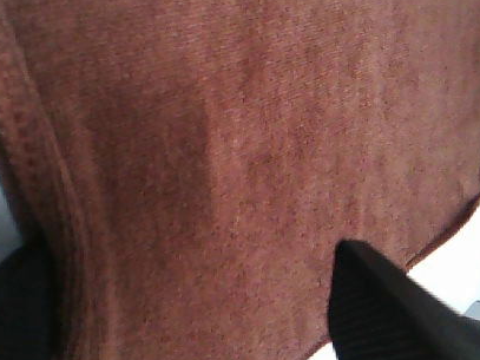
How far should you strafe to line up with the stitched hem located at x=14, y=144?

1.2in left.

